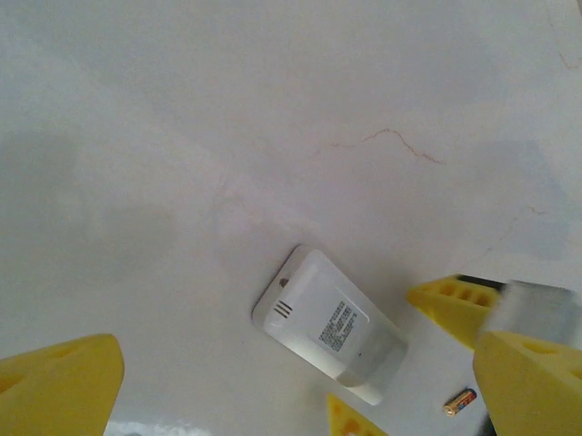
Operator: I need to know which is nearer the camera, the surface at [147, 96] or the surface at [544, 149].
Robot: surface at [147, 96]
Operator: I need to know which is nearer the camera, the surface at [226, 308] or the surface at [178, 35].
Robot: surface at [178, 35]
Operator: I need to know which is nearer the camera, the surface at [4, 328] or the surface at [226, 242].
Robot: surface at [4, 328]
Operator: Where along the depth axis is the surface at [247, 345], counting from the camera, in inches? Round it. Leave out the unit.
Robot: 8
